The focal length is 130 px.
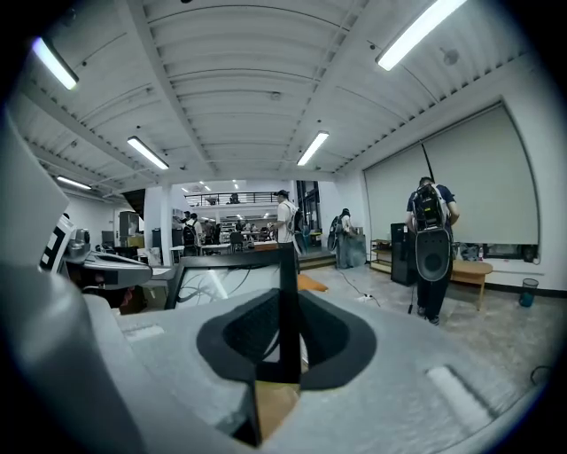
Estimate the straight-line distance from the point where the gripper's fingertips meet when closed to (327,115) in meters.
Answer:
2.64

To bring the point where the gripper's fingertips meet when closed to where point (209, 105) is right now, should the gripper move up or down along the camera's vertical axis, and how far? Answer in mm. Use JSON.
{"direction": "up", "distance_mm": 1745}

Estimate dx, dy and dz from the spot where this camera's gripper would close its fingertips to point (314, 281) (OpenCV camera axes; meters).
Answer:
(0.408, 0.801, 1.712)

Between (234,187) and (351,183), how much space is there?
401.2cm

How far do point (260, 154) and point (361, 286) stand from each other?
139.68 inches

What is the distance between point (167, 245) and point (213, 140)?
293.4 centimetres

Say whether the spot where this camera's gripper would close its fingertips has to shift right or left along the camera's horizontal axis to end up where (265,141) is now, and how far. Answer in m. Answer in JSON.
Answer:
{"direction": "left", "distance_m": 0.445}

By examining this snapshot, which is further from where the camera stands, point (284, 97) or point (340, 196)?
point (340, 196)

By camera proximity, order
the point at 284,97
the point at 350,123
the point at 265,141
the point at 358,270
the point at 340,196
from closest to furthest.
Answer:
the point at 284,97, the point at 350,123, the point at 265,141, the point at 358,270, the point at 340,196

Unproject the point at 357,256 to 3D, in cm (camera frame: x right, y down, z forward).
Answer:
(184.8, 90.6, 323.8)

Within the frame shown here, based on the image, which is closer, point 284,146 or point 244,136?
point 244,136

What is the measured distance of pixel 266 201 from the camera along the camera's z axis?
5.17 metres

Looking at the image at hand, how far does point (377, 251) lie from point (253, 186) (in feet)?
14.78

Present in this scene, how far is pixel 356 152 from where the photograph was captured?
304.2 cm

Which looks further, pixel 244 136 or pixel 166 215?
pixel 166 215

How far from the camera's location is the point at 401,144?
2.00 metres

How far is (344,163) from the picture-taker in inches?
146.68

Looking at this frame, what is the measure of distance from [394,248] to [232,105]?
11.619 ft

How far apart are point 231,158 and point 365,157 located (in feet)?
11.19

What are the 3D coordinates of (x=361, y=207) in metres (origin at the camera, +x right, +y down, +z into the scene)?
(2.054, -0.423, 3.450)

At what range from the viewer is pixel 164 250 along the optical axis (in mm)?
2857

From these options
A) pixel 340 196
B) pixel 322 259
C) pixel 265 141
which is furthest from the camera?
pixel 340 196

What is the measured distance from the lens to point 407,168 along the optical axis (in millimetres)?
2190

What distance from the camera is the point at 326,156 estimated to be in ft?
10.86

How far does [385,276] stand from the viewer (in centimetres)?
230.4

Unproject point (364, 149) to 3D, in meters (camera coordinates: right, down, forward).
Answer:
(1.967, -1.851, 2.892)

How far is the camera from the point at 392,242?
2.06 m
